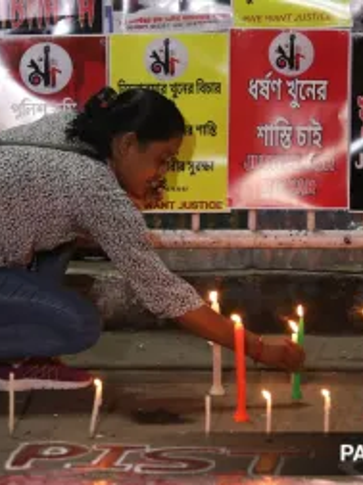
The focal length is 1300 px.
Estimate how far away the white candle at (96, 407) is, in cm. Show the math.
Opposite edges: (98, 377), (94, 437)
Real span ≈ 21.7 cm
Span in the image = √((98 - 94)² + (437 - 377)²) = 60 px
Distance from the camera = focal length × real span / span in the image = 1300 × 21.7 / 60 = 470.2 cm
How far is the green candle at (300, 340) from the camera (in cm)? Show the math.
Opposite edges: (300, 304), (296, 401)
Real span ≈ 38.7 cm
Span in the image = √((300 - 296)² + (401 - 304)²) = 97 px
Distance from the camera = focal length × real span / span in the image = 1300 × 38.7 / 97 = 518.7 cm
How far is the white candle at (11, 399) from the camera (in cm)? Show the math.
Opposite edges: (12, 371), (11, 435)
Real span ≈ 23.2 cm
Span in the image = √((12 - 11)² + (435 - 371)²) = 64 px
Distance from the camera = focal length × real span / span in the image = 1300 × 23.2 / 64 = 471.2 cm
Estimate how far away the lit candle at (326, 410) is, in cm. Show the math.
Opposite edges: (325, 388), (328, 432)
Real span ≈ 15.1 cm
Span in the image = √((328 - 325)² + (432 - 388)²) = 44 px
Distance from the camera = focal length × real span / span in the image = 1300 × 15.1 / 44 = 446.1 cm
